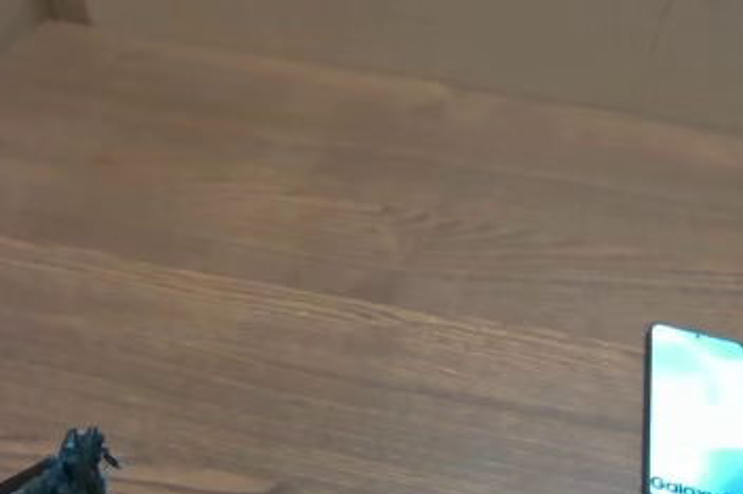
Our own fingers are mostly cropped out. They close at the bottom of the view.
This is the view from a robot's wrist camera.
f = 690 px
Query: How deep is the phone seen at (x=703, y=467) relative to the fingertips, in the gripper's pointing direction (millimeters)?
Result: approx. 269 millimeters
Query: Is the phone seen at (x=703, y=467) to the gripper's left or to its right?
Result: right
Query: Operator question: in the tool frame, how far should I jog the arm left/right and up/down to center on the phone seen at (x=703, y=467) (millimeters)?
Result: right: 173 millimeters, then down: 257 millimeters
